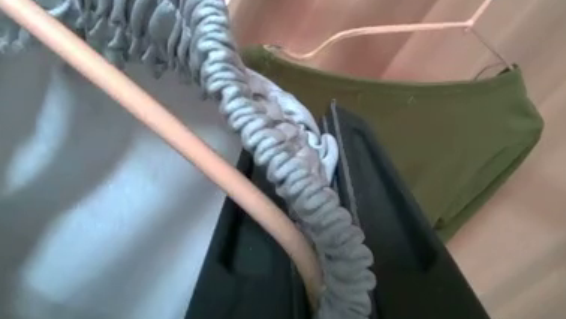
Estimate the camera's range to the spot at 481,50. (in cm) Estimated at 56.7 cm.
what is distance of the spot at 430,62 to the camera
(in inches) That's 24.0 in.
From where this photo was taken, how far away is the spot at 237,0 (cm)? Roughly 68.6 cm.
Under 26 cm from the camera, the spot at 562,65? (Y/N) N
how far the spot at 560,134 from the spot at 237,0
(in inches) Close to 17.7 in.
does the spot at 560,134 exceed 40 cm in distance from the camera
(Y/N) Y
